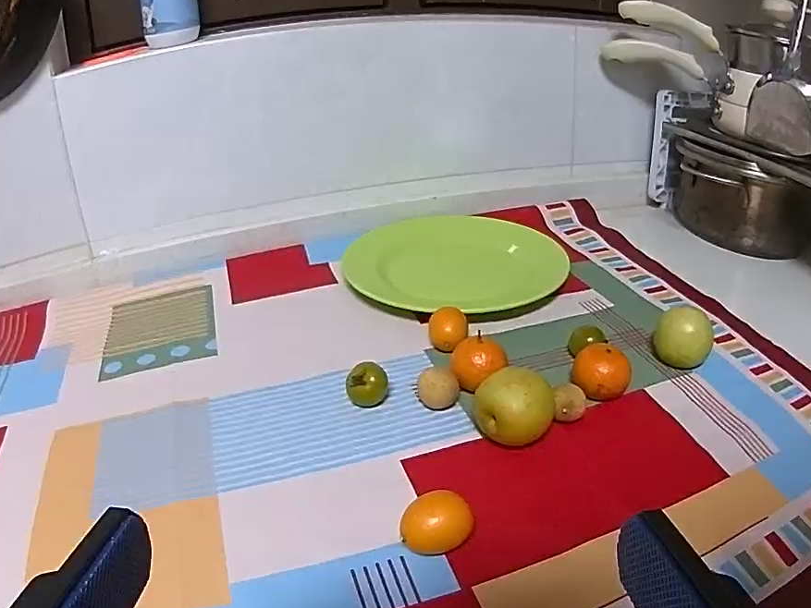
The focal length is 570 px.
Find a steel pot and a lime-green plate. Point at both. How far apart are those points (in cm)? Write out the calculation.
Steel pot: at (747, 209), depth ≈ 54.9 cm
Lime-green plate: at (474, 263), depth ≈ 55.9 cm
Gap in the image plane ≈ 34.1 cm
Depth gap = 55.9 - 54.9 = 1.0 cm
Distance = √(gap in the image plane² + depth gap²) = √(34.1² + 1.0²) = 34.1 cm
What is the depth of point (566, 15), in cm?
63.1
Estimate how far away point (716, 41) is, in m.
0.52
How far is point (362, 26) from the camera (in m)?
0.52
